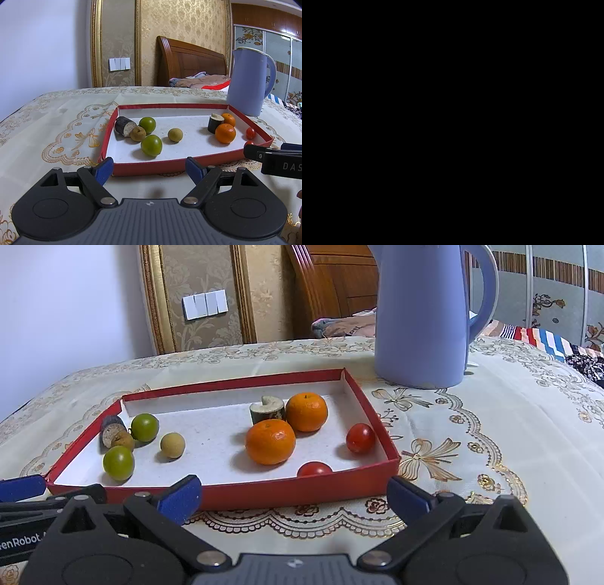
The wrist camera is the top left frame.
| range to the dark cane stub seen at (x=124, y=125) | 0.256m |
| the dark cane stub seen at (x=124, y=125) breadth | 0.037m |
